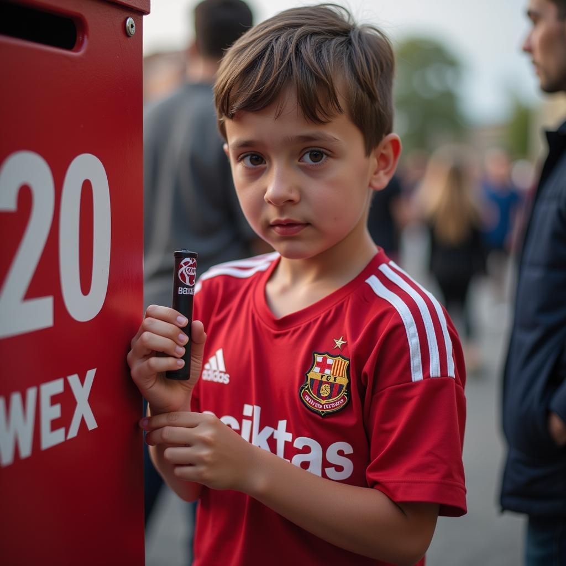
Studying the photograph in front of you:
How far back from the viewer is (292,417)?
48.7 inches

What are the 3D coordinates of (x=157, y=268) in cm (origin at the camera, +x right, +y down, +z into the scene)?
(-51, -6, 263)

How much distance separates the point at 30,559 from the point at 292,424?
52 centimetres

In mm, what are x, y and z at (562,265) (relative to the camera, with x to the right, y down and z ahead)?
(787, -51, 1815)

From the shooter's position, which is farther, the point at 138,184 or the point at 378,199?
the point at 378,199

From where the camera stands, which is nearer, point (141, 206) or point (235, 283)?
point (141, 206)

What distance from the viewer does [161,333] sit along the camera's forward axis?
108cm

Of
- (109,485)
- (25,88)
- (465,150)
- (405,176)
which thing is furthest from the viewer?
(405,176)

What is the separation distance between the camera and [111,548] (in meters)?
1.05

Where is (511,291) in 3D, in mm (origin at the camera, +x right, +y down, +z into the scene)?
(3473, 130, 9789)

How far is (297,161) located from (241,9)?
6.54ft

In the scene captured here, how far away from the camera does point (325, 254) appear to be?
1.38m

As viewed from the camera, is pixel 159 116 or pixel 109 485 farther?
pixel 159 116

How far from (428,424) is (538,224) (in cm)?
105

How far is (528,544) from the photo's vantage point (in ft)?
6.21

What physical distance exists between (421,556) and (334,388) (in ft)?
1.16

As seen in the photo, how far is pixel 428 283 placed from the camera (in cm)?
991

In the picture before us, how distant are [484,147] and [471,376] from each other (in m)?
64.8

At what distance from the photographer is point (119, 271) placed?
1.06m

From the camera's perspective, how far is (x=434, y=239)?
6.31m

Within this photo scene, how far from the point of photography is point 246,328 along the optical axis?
54.2 inches

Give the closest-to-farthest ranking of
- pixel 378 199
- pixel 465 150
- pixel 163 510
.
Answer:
pixel 163 510 < pixel 378 199 < pixel 465 150

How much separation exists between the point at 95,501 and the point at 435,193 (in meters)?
5.74
